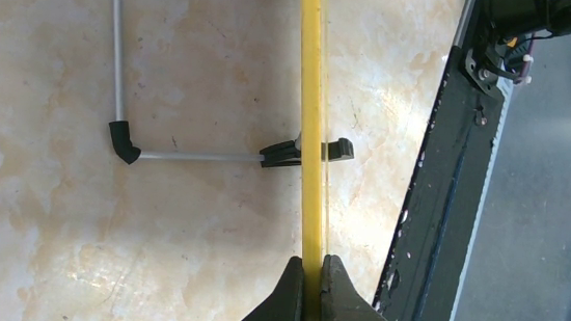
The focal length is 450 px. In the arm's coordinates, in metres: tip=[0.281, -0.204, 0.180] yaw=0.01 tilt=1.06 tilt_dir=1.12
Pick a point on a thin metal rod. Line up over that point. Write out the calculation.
Thin metal rod: pixel (117, 53)
Where the gripper would land: (151, 246)
Error right in the picture ≈ -0.024 m
Error up in the picture ≈ 0.115 m
Picture right, in the arm's axes = (cos(yaw), sin(yaw)) = (cos(0.01), sin(0.01)) = (1.000, 0.010)
Picture up, in the arm's axes = (-sin(yaw), cos(yaw)) = (-0.010, 1.000)
Move = error right × picture right + error up × picture up = -0.024 × (1.000, 0.010) + 0.115 × (-0.010, 1.000) = (-0.025, 0.115) m
Target = tip + move = (0.281, -0.204) + (-0.025, 0.115) = (0.256, -0.089) m
Distance to move = √((-0.025)² + 0.115²) = 0.118 m
Lined up before moving (within 0.02 m)? 0.118 ≥ 0.02, so no
